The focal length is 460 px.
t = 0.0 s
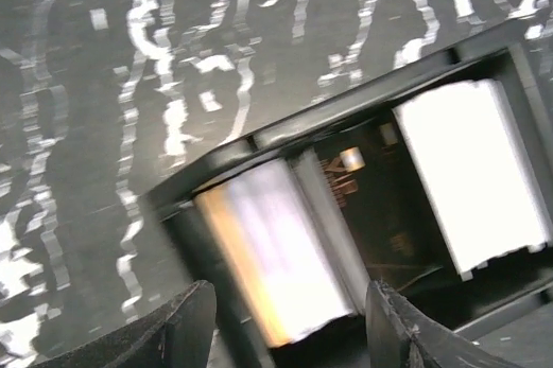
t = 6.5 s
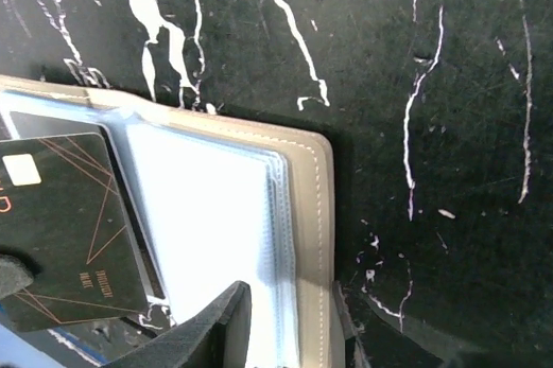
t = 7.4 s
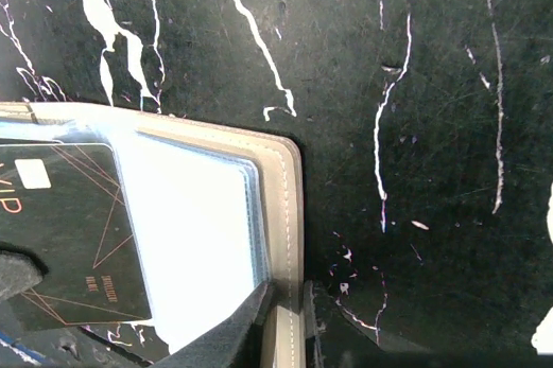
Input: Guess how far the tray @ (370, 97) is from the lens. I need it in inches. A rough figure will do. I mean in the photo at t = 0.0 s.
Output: approx. 7 inches
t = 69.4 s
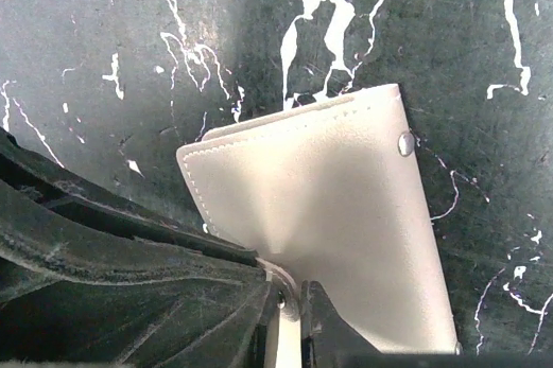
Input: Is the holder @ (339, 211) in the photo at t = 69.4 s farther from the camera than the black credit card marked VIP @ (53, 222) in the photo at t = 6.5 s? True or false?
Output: false
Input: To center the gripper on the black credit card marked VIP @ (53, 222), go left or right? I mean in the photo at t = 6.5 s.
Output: left
